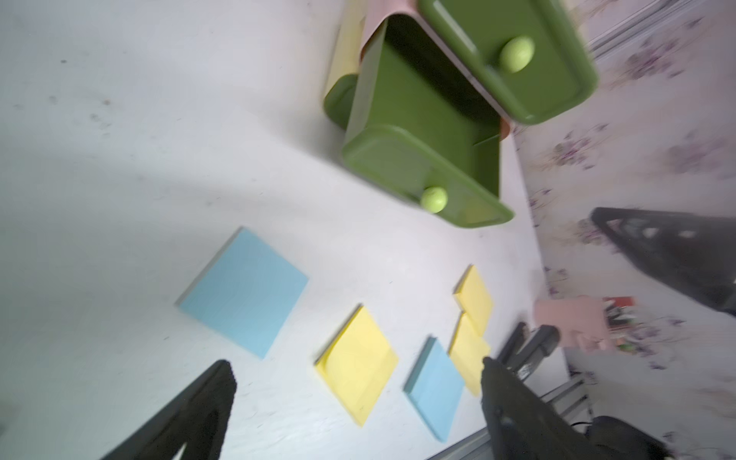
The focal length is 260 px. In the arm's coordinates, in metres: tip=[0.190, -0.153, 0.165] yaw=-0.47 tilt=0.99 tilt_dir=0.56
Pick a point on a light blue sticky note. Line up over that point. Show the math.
Light blue sticky note: at (243, 298)
Where the gripper would land: (248, 345)
Error right in the image ≈ -0.009 m
Error up in the image ≈ 0.035 m
Image right, in the arm's axes = (cos(yaw), sin(yaw)) = (cos(-0.47), sin(-0.47)) = (0.892, -0.453)
Image up, in the arm's axes = (-sin(yaw), cos(yaw)) = (0.453, 0.892)
Move = error right × image right + error up × image up = -0.009 × (0.892, -0.453) + 0.035 × (0.453, 0.892) = (0.008, 0.035) m
New position = tip + move = (0.190, -0.153) + (0.008, 0.035) = (0.198, -0.118) m
Distance to move = √(0.008² + 0.035²) = 0.036 m
Lined up already (within 0.02 m)? 0.036 ≥ 0.02, so no
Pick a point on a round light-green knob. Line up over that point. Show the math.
Round light-green knob: at (433, 202)
Where the gripper would land: (248, 345)
Error right in the image ≈ 0.118 m
Error up in the image ≈ 0.114 m
Image right, in the arm's axes = (cos(yaw), sin(yaw)) = (cos(-0.47), sin(-0.47)) = (0.892, -0.453)
Image up, in the arm's axes = (-sin(yaw), cos(yaw)) = (0.453, 0.892)
Move = error right × image right + error up × image up = 0.118 × (0.892, -0.453) + 0.114 × (0.453, 0.892) = (0.157, 0.048) m
New position = tip + move = (0.190, -0.153) + (0.157, 0.048) = (0.347, -0.105) m
Distance to move = √(0.157² + 0.048²) = 0.164 m
Lined up already (within 0.02 m)? 0.164 ≥ 0.02, so no
